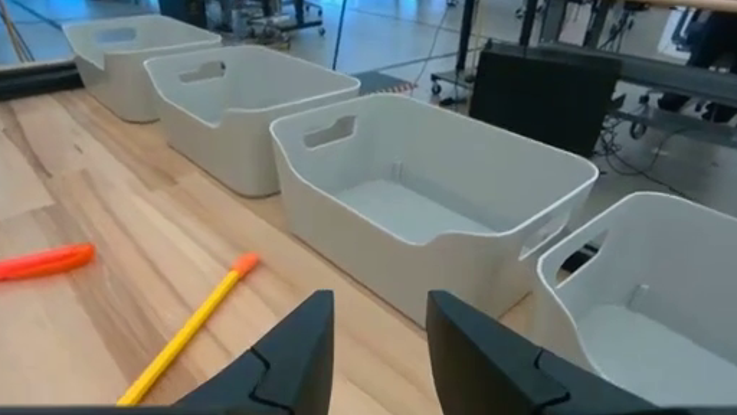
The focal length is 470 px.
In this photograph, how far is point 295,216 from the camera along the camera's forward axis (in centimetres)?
34.4

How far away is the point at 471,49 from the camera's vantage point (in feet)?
11.886

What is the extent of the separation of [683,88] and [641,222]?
224.9 cm

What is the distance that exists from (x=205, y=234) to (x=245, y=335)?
114 millimetres

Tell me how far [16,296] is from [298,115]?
225 mm

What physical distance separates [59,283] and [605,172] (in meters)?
2.595

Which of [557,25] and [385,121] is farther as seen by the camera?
[557,25]

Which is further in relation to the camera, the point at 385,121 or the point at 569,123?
the point at 569,123

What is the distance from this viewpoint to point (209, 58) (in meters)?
0.512

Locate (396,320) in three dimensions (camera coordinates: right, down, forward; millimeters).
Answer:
(17, 71, 289)

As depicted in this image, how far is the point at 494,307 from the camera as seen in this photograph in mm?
280

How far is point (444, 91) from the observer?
11.233ft

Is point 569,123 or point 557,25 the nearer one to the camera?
point 569,123

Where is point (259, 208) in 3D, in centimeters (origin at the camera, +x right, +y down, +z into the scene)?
(-9.2, 0.1, 39.1)

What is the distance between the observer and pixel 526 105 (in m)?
2.196

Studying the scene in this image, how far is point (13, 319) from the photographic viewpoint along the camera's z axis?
26.3cm

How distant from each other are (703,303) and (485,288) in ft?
0.429

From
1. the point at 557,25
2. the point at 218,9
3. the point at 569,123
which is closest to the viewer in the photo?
the point at 569,123

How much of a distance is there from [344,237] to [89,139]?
0.352 metres

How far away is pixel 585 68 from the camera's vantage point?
2.059 m

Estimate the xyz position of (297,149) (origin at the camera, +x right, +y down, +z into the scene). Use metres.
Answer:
(-0.056, -0.045, 0.366)

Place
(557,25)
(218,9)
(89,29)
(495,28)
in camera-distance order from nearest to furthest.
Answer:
(89,29) → (557,25) → (495,28) → (218,9)

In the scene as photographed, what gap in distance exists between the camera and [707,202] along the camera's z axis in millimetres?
2239
